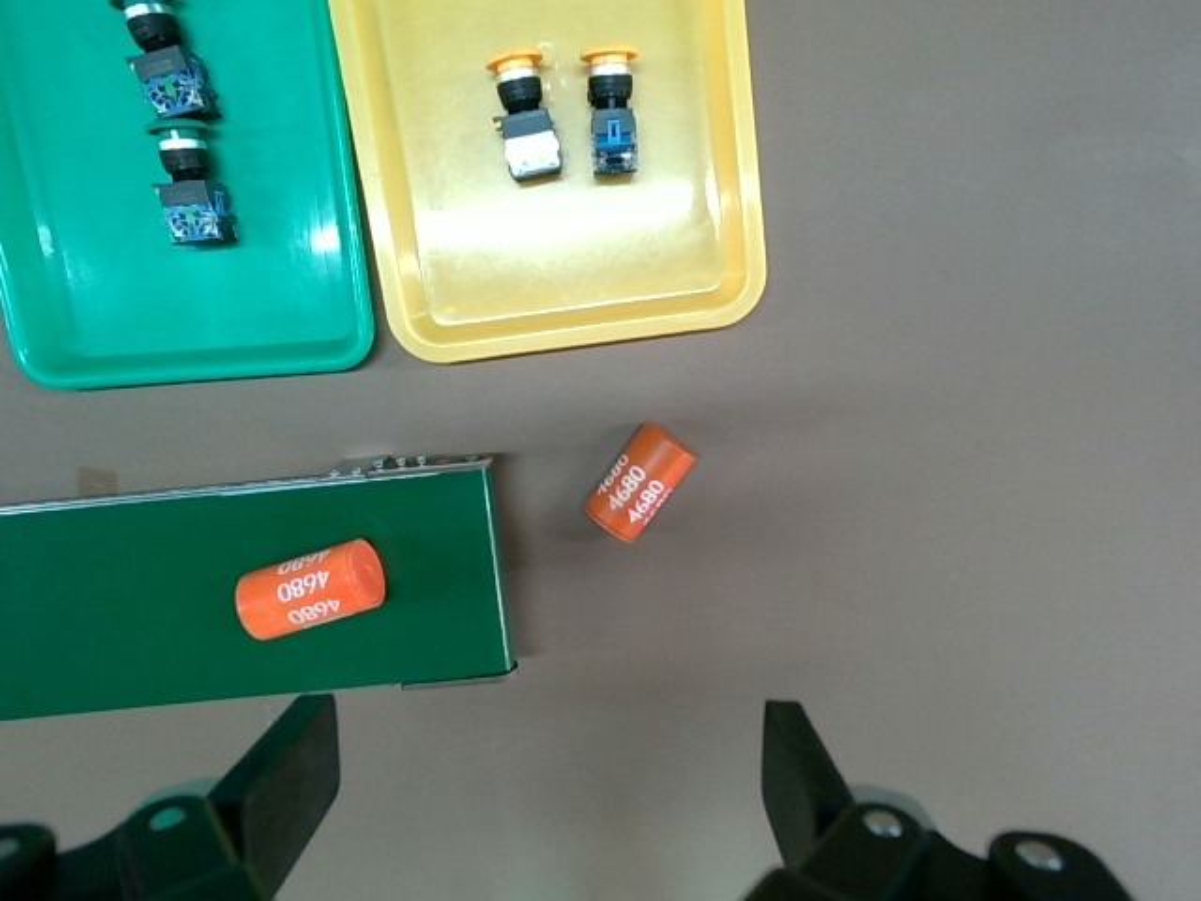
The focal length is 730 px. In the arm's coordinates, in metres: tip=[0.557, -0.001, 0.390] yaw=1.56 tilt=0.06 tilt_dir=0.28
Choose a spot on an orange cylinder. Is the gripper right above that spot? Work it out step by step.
Orange cylinder: at (334, 582)
Going straight down, the gripper lands at: (576, 442)
Offset right in the image ≈ -0.158 m
Offset up in the image ≈ -0.076 m
Image right, in the arm's axes = (cos(yaw), sin(yaw)) = (cos(1.56), sin(1.56)) = (0.011, 1.000)
Image up, in the arm's axes = (-sin(yaw), cos(yaw)) = (-1.000, 0.011)
Move = offset right · image right + offset up · image up = -0.158 · (0.011, 1.000) + (-0.076) · (-1.000, 0.011) = (0.074, -0.159) m
Target = tip + move = (0.557, -0.001) + (0.074, -0.159) = (0.631, -0.160) m
Length of the move = √(0.074² + (-0.159)²) = 0.175 m
Lined up (within 0.02 m)? 0.175 ≥ 0.02, so no
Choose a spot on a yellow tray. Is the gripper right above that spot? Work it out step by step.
Yellow tray: at (498, 267)
Going straight down, the gripper lands at: (576, 442)
Offset right in the image ≈ -0.054 m
Offset up in the image ≈ 0.129 m
Image right, in the arm's axes = (cos(yaw), sin(yaw)) = (cos(1.56), sin(1.56)) = (0.011, 1.000)
Image up, in the arm's axes = (-sin(yaw), cos(yaw)) = (-1.000, 0.011)
Move = offset right · image right + offset up · image up = -0.054 · (0.011, 1.000) + 0.129 · (-1.000, 0.011) = (-0.130, -0.053) m
Target = tip + move = (0.557, -0.001) + (-0.130, -0.053) = (0.427, -0.054) m
Length of the move = √((-0.130)² + (-0.053)²) = 0.140 m
Lined up (within 0.02 m)? 0.140 ≥ 0.02, so no
